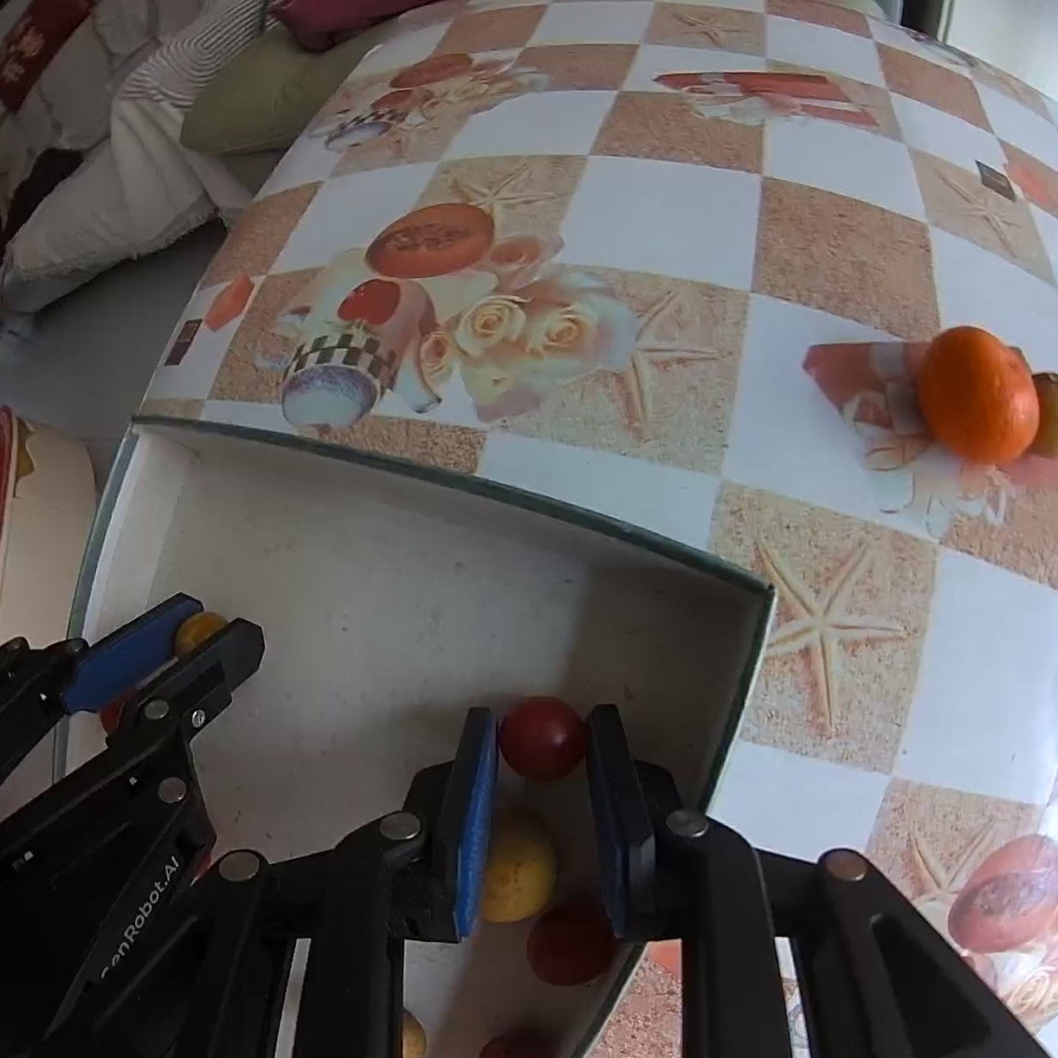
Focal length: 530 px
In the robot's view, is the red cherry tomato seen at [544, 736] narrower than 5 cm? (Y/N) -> Y
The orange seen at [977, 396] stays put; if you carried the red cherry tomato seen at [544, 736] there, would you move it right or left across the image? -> right
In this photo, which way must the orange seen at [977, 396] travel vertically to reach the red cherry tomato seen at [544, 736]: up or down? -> down
